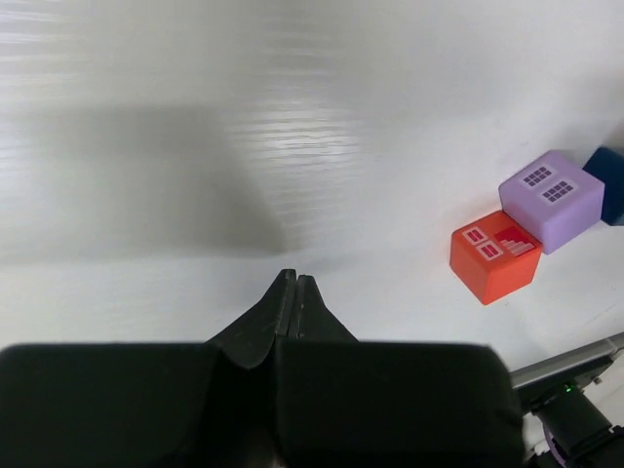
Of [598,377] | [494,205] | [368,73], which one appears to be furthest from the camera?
[598,377]

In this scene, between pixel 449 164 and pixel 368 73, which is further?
pixel 449 164

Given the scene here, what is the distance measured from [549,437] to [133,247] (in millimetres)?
553

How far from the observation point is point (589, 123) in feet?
0.580

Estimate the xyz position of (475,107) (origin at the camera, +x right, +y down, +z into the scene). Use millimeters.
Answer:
(62, -49, 144)

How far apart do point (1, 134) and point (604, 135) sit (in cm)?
24.2

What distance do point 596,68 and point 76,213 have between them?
201 millimetres

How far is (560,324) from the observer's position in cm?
35.5

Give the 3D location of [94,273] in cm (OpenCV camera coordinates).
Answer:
(-7.4, 1.2, 12.9)

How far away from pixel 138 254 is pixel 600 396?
0.829 metres

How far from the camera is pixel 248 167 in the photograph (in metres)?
0.125

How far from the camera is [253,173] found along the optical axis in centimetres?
12.7

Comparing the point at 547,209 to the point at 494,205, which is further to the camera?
the point at 494,205

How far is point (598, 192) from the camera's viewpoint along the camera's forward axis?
0.165 m

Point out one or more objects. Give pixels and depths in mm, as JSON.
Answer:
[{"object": "red block", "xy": [494, 257], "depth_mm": 177}, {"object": "purple block", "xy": [552, 198], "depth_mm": 170}]

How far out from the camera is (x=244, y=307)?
6.69 inches

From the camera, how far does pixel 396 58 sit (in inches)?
4.70

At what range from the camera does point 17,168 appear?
0.099 metres
